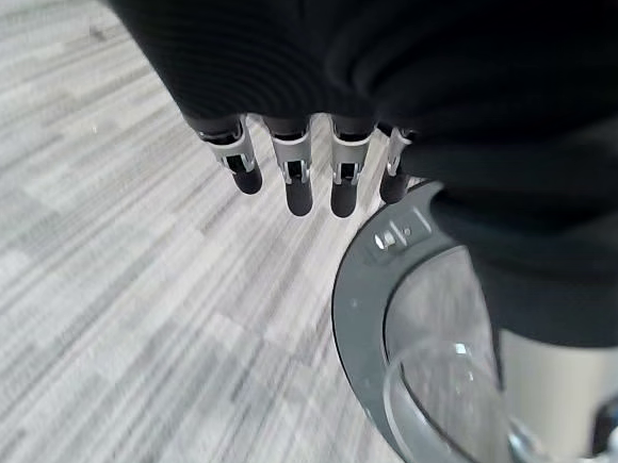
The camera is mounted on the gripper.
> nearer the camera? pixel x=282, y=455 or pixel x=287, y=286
Pixel x=282, y=455
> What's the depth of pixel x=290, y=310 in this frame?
62.7 cm
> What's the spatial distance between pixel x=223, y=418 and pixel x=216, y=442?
3.0 cm
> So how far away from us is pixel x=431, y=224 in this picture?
29.2 cm
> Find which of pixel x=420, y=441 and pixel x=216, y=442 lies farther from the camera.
Pixel x=216, y=442
